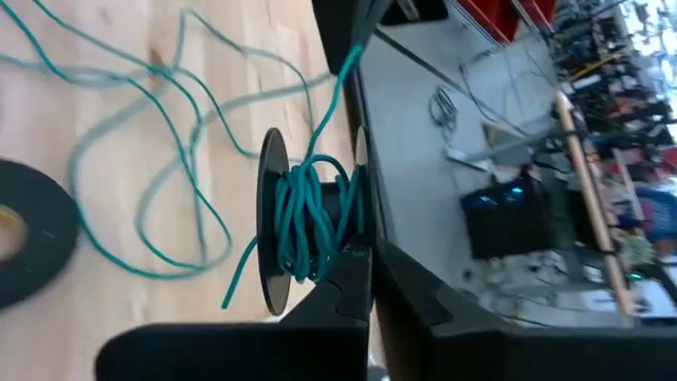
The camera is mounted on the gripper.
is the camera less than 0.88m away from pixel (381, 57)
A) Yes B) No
B
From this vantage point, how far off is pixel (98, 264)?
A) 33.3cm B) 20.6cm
B
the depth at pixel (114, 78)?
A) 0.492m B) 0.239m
B
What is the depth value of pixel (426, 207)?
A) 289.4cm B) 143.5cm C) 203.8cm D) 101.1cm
C
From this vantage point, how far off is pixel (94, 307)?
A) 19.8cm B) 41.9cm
A
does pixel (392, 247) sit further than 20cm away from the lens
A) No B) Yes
A
